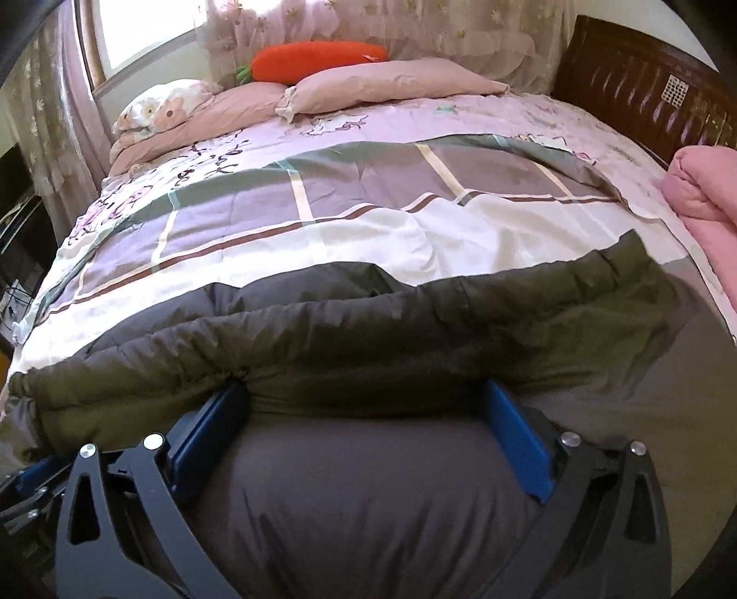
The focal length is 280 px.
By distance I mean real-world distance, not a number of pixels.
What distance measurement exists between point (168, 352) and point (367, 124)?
0.563 metres

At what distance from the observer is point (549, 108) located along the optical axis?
2.117 ft

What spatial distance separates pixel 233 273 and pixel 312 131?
41.1 cm

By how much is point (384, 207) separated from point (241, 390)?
0.835ft

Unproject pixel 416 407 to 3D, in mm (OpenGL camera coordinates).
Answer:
(20, -42, -105)

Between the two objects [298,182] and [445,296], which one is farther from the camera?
[298,182]

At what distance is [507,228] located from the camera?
0.262 m

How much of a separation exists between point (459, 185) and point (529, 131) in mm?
377

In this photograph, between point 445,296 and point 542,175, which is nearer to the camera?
point 445,296

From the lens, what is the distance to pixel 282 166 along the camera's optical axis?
1.266 ft

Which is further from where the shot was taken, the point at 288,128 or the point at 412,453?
the point at 288,128

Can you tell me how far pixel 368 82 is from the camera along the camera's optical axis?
0.564m

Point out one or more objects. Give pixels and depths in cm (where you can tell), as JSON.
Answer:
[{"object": "pink folded blanket", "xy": [705, 194]}, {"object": "plaid quilt", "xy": [322, 217], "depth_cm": 30.1}, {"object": "orange carrot plush", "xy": [318, 60], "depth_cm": 66.8}, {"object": "dark wooden headboard", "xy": [645, 87]}]

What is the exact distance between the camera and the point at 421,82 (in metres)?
0.597

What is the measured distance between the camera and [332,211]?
0.306 meters

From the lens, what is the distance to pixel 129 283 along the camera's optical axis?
265mm

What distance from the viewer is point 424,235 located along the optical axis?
10.30 inches

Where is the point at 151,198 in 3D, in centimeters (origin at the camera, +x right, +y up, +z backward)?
(-41.0, 19.6, -40.8)
